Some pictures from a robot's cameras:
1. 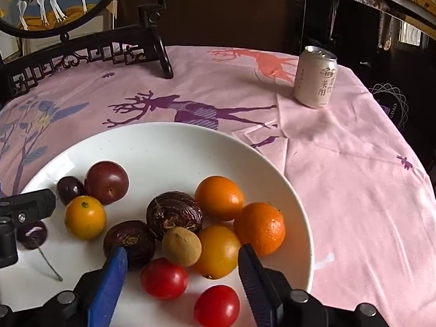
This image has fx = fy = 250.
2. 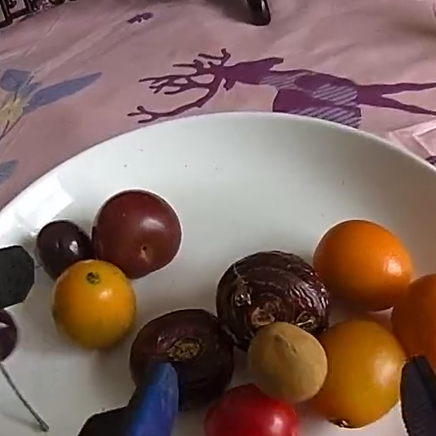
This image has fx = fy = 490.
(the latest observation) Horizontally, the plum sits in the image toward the left.
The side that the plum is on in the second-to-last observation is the left.
